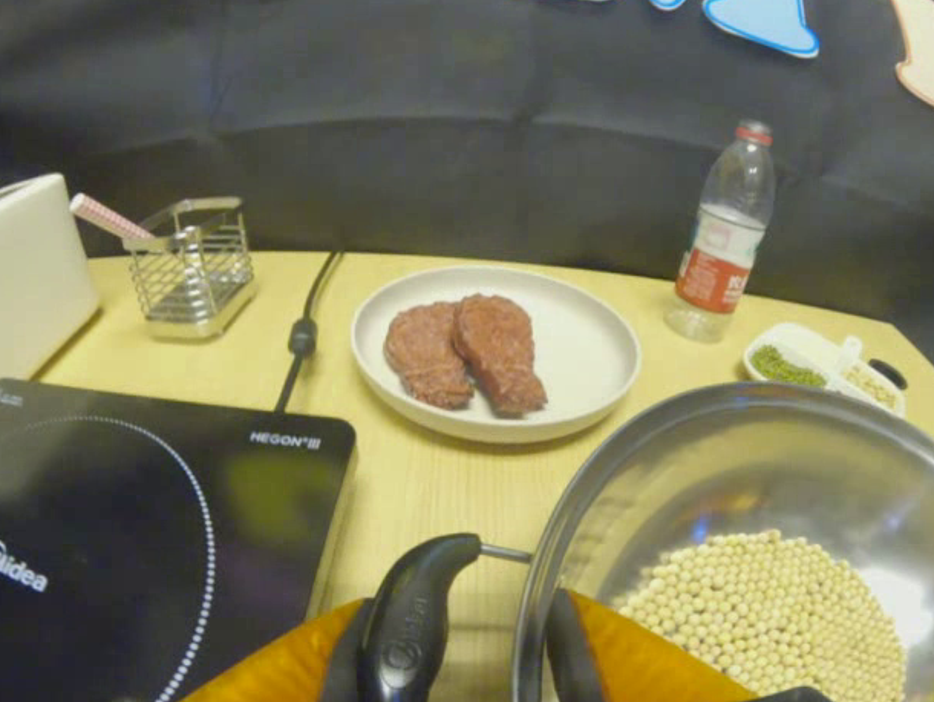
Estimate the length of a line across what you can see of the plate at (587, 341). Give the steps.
Real span ≈ 21.5 cm
Opposite edges: (354, 354), (639, 354)
Apparent span = 639 - 354 = 285 px
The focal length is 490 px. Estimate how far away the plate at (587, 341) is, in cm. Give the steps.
Distance = focal length * real span / apparent span = 490 * 21.5 / 285 = 37.0 cm
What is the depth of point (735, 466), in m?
0.221
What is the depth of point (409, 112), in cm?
42.2
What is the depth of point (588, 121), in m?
0.422
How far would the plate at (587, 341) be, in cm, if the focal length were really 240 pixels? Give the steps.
Distance = focal length * real span / apparent span = 240 * 21.5 / 285 = 18.1 cm
